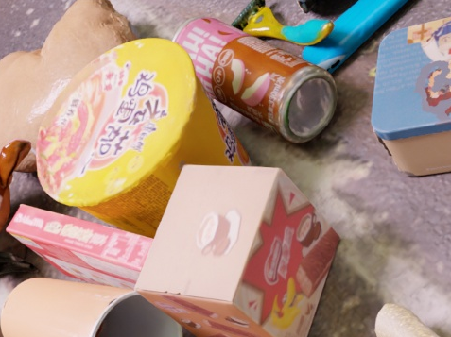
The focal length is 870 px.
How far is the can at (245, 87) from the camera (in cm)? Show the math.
Opposite edges: (173, 38), (333, 118)
Physical size ≈ 13.7 cm
Size in pixels = √((333 − 173)² + (118 − 38)²) = 179 px
Depth = focal length × physical size ÷ size in pixels = 870 × 13.7 ÷ 179 = 66.6 cm
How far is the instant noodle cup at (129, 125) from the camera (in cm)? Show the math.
Opposite edges: (46, 193), (198, 78)
Physical size ≈ 14.1 cm
Size in pixels = √((198 − 46)² + (193 − 78)²) = 191 px
Depth = focal length × physical size ÷ size in pixels = 870 × 14.1 ÷ 191 = 64.2 cm
